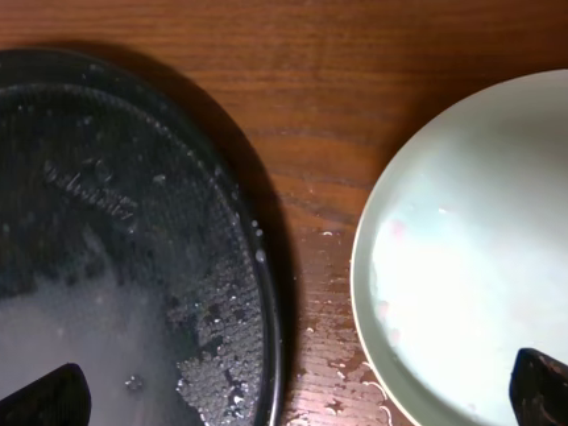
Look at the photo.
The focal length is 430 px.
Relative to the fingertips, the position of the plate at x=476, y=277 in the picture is higher.
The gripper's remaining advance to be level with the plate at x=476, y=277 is 116 millimetres.
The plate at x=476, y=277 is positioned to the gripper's right.
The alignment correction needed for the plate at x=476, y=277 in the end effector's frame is 95 millimetres to the right and 38 millimetres down.
